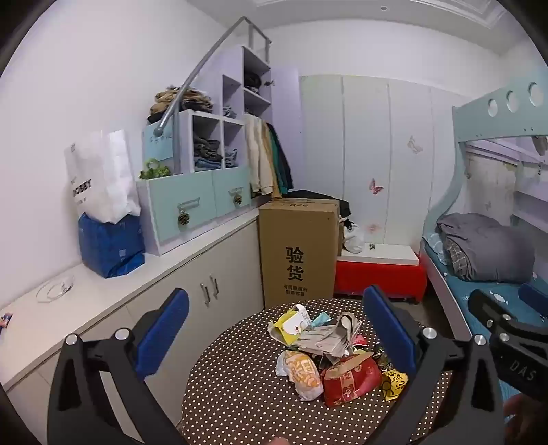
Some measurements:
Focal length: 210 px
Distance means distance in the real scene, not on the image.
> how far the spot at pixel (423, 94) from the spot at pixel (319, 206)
Roughly 141.2cm in a straight line.
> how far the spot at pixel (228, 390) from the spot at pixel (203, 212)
Roughly 79.0cm in a straight line.
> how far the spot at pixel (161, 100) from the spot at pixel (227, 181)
Roughly 60.4cm in a straight line.
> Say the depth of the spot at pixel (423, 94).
About 115.3cm.
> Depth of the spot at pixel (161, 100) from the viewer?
It's roughly 84.5cm from the lens.
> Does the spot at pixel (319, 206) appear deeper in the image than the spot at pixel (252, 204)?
No.
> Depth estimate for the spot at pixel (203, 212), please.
Somewhere near 94.9cm.
